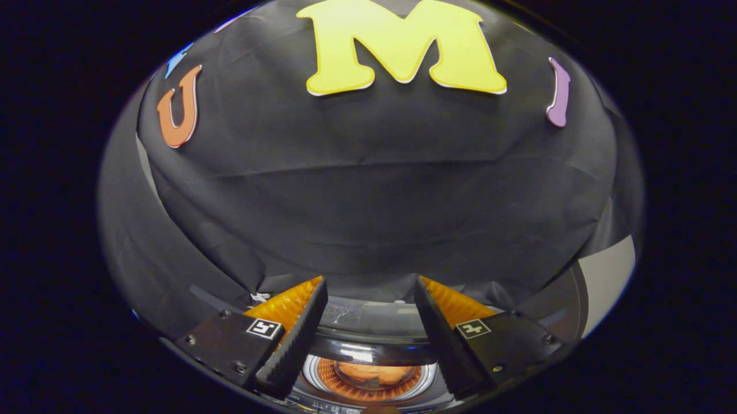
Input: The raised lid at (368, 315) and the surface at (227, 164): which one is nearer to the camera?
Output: raised lid at (368, 315)
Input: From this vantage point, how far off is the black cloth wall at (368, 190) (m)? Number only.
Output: 0.421
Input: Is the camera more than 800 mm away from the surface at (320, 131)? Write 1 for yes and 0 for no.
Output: 0
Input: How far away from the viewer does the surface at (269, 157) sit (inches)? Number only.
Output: 14.3
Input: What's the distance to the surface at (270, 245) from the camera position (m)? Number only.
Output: 0.634
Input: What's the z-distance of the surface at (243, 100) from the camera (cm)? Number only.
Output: 25.3
